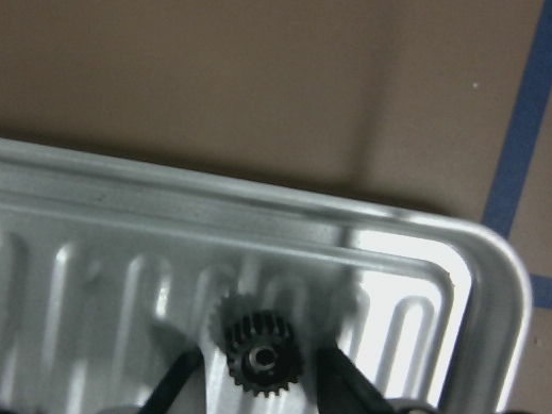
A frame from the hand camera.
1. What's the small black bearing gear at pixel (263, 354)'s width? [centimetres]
2.0 cm
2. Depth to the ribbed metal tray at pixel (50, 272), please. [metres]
0.138 m
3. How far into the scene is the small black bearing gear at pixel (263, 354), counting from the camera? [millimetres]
140 mm
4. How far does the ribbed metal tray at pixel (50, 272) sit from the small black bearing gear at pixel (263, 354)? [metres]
0.064 m
